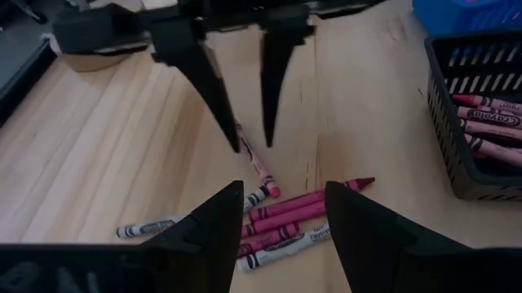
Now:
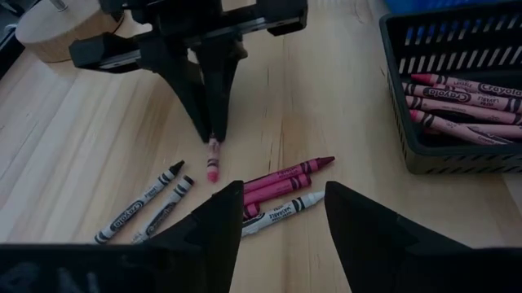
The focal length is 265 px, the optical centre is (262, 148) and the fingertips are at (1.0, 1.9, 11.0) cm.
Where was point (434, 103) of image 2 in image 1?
[479, 126]
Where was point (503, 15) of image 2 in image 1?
out of view
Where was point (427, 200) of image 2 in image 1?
[478, 227]
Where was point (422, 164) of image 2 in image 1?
[476, 191]
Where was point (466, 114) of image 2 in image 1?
[516, 138]
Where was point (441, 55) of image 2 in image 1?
[486, 76]
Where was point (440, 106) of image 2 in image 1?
[486, 129]
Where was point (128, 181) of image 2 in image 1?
[160, 195]
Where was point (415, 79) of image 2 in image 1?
[457, 100]
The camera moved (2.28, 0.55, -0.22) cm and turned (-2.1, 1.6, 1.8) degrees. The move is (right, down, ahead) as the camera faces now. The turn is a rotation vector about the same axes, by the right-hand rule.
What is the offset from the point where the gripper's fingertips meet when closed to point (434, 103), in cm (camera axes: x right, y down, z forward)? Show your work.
Same point in image 1: (479, 126)
Lens distortion: small
With the camera's turn undone = (479, 126) rotated by (2.1, -1.6, -1.8) degrees = (467, 110)
Parallax in x = 467 - 434 = 33 px
Pixels from centre = 467 - 262 = 205 px
Depth = (focal length × move right - pixels from centre × move ahead) / parallax = (265 × 2.28 - 205 × (-0.22)) / 33 = (604.2 - (-45.1)) / 33 = 649.3 / 33 = 19.7 cm
Right of the camera = (x - centre x) × depth / focal length = (434 - 262) × 19.7 / 265 = 12.8 cm
Down from the camera = (y - centre y) × depth / focal length = (103 - 148) × 19.7 / 265 = -3.3 cm
Offset = (right, down, depth) - fingertips = (12.8, -3.3, 19.7) - (1.0, 1.9, 11.0) = (11.8, -5.2, 8.7) cm
Would the fingertips close on that exact spot? no
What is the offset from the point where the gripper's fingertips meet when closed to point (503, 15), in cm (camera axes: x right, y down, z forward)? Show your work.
Same point in image 1: out of view, so can't triangulate
Depth ≈ 17.1 cm
Right of the camera ≈ 15.7 cm
Down from the camera ≈ -8.8 cm
Offset = (right, down, depth) - fingertips = (15.7, -8.8, 17.1) - (1.0, 1.9, 11.0) = (14.7, -10.7, 6.1) cm
Would the fingertips close on that exact spot? no
